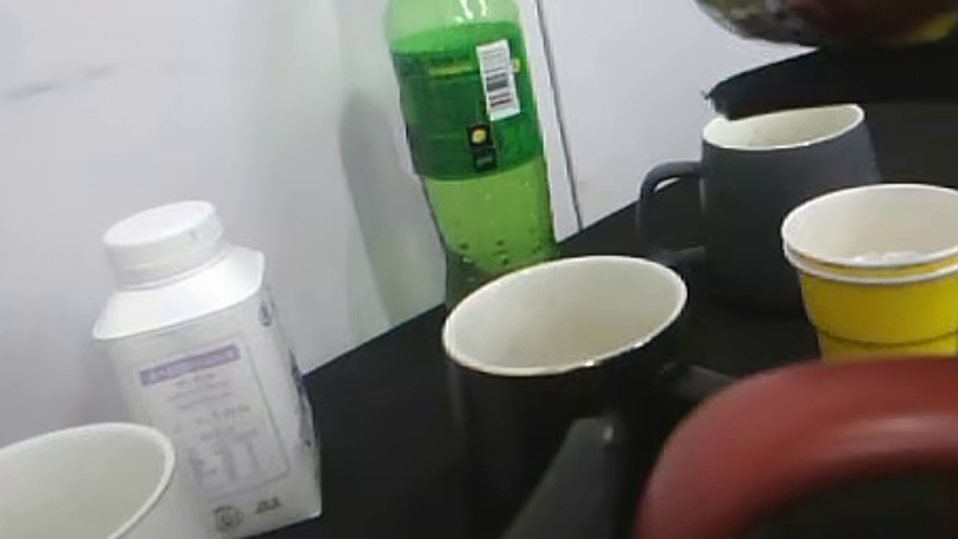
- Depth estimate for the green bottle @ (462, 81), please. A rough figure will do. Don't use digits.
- Four hundred forty-eight millimetres.
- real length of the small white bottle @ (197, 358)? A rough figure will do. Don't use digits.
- One hundred twenty-five millimetres.
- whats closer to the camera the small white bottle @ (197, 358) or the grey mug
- The small white bottle.
